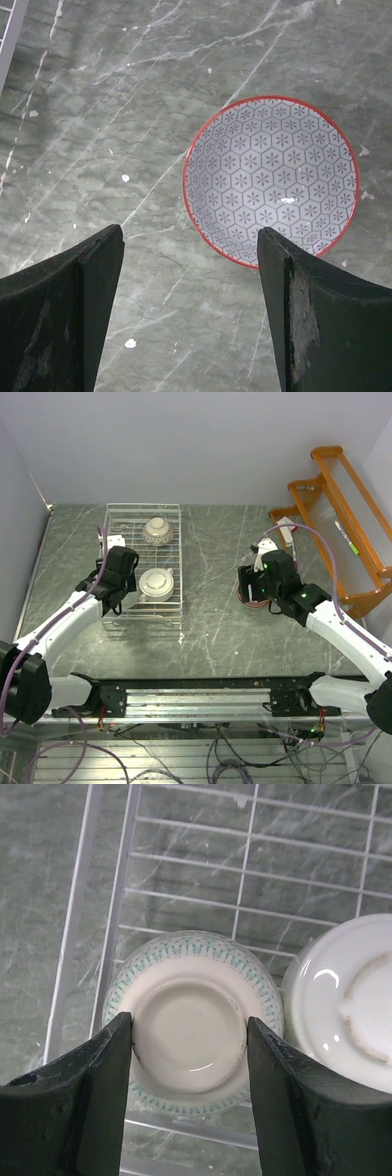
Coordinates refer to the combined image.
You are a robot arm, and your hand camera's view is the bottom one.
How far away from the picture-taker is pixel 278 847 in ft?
0.89

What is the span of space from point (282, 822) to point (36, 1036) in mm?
283

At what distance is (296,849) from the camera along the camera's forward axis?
272 millimetres

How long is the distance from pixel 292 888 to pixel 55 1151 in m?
0.26

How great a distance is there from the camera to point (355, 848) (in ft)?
0.88

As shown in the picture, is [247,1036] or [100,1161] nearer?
[100,1161]

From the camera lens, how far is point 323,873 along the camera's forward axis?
27.0 cm

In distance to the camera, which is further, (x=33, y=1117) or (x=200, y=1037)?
(x=200, y=1037)

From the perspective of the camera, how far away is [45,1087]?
6.8 cm

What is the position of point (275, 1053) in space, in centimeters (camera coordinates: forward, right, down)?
(9.7, 2.4, 2.3)

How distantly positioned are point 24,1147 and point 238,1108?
0.779 ft

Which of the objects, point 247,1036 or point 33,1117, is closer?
point 33,1117

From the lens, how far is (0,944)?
0.28 meters

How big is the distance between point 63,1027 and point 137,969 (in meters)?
0.15

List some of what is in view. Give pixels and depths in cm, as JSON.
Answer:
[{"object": "upturned teal-patterned bowl", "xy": [190, 1054], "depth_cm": 14.6}, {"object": "cream bowl", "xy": [388, 1005], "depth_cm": 16.9}]

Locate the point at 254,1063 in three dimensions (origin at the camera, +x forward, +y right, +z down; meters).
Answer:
(0.127, 0.023, 0.033)

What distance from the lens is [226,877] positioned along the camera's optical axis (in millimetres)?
274

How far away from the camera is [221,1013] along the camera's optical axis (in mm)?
148
